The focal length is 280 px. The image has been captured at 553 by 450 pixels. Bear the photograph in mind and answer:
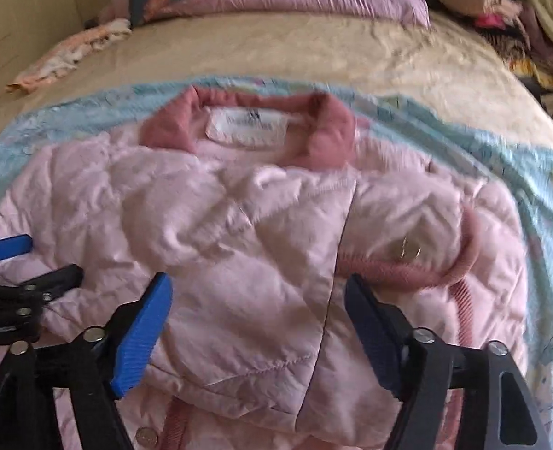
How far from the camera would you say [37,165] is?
0.22 metres

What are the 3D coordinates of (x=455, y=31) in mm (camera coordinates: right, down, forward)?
(717, -726, 740)

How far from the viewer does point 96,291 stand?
141 millimetres

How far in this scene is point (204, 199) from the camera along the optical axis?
0.549ft

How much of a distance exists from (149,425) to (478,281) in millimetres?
226

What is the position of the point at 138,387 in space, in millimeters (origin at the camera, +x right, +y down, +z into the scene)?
(-84, 104, 140)

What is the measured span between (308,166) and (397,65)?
43.2 centimetres

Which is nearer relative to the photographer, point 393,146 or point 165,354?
point 165,354

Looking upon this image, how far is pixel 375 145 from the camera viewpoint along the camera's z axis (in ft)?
0.88

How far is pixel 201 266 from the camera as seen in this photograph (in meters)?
0.14

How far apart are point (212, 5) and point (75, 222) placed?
3.248 ft

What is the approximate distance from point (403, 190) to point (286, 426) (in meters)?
0.15

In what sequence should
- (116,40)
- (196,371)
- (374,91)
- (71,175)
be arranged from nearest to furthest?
(196,371) → (71,175) → (374,91) → (116,40)

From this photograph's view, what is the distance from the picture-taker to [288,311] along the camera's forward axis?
0.14 m

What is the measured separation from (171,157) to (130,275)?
0.323 feet

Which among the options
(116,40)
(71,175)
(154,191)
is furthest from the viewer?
(116,40)

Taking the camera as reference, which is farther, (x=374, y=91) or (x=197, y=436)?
(x=374, y=91)

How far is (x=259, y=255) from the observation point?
150 millimetres

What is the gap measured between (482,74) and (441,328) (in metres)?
0.72

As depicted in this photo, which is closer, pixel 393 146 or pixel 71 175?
pixel 71 175

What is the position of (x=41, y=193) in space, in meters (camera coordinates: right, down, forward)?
(-0.215, -0.025, 0.192)

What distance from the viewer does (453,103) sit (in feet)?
1.31

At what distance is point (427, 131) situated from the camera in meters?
0.32
